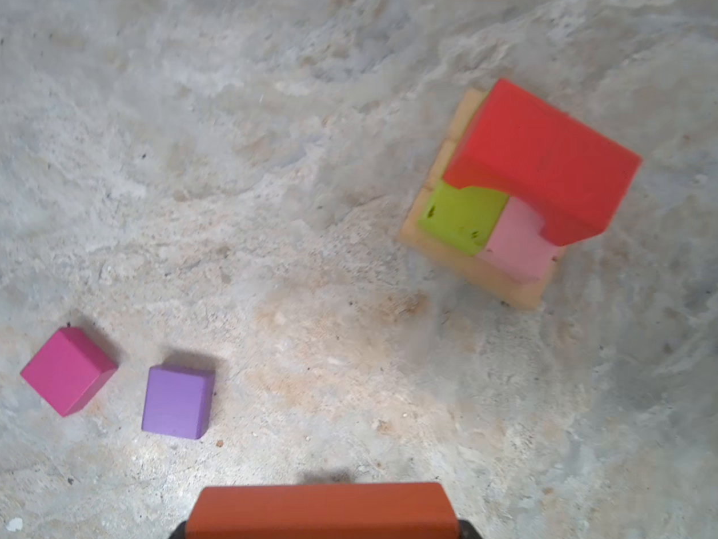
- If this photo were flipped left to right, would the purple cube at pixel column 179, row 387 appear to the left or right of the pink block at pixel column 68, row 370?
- left
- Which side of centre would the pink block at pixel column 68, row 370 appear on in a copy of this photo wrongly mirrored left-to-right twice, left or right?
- left
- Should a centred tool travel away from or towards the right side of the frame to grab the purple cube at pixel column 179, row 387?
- away from
